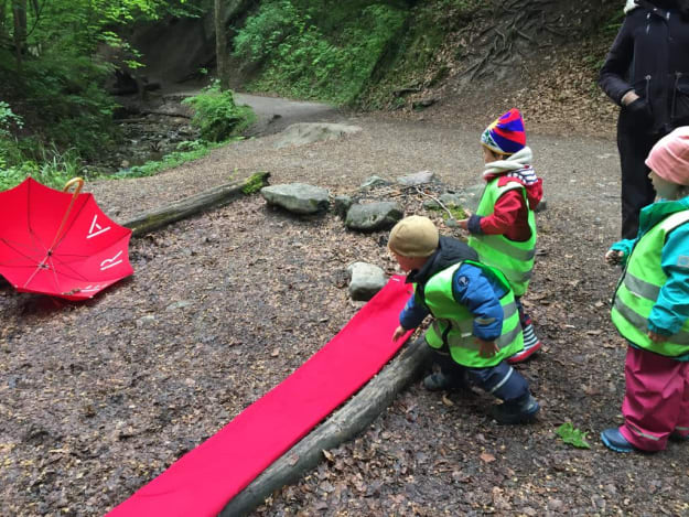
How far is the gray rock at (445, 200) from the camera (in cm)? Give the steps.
Edges: (423, 202), (462, 202)
Actual size ≈ 39.2 cm
Size in the image = 462 − 423 = 39 px
Focal length ≈ 480 px
Depth = focal length × actual size / size in the image = 480 × 39.2 / 39 = 482.5 cm
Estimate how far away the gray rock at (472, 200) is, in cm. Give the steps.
Edges: (482, 183), (472, 213)
Actual size ≈ 31.3 cm
Size in the image = √((482 − 472)² + (213 − 183)²) = 32 px
Depth = focal length × actual size / size in the image = 480 × 31.3 / 32 = 469.5 cm
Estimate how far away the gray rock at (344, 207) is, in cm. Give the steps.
Edges: (347, 195), (336, 215)
Actual size ≈ 22.4 cm
Size in the image = √((347 − 336)² + (215 − 195)²) = 23 px
Depth = focal length × actual size / size in the image = 480 × 22.4 / 23 = 467.5 cm
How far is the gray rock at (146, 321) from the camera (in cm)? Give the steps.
Edges: (135, 323), (155, 318)
Actual size ≈ 15.4 cm
Size in the image = √((155 − 135)² + (323 − 318)²) = 21 px
Depth = focal length × actual size / size in the image = 480 × 15.4 / 21 = 352.0 cm
